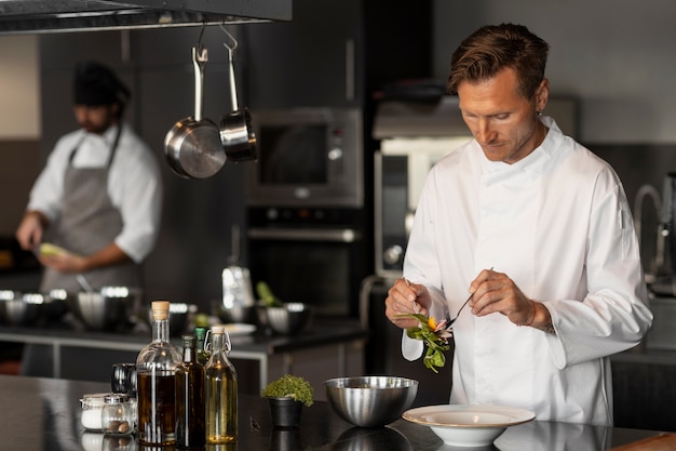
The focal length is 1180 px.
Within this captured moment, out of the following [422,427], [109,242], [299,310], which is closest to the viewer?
[422,427]

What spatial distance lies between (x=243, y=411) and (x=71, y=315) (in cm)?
255

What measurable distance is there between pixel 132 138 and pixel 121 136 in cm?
6

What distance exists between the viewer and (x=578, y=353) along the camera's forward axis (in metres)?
2.78

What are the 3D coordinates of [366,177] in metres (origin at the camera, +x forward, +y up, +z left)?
(5.89, 0.24, -0.14)

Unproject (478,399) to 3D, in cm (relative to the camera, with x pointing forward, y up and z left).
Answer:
(297, -44, -35)

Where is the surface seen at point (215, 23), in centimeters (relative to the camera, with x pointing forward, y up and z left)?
(290, 50, 30)

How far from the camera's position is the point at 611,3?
19.2 feet

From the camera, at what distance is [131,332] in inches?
188

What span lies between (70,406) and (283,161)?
126 inches

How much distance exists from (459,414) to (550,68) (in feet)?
12.3

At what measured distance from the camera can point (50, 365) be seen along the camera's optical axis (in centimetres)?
488

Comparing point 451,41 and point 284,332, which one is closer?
point 284,332

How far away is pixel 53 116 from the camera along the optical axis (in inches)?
263

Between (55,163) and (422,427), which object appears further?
(55,163)

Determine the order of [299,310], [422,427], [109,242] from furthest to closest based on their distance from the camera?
[109,242]
[299,310]
[422,427]

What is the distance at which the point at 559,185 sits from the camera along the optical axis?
2.90 m

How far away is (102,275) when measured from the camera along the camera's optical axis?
5598mm

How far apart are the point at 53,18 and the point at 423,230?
3.64 ft

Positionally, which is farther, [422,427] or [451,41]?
[451,41]

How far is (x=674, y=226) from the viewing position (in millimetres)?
4137

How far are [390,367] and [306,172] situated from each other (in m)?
1.14

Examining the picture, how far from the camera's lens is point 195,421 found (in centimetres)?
249
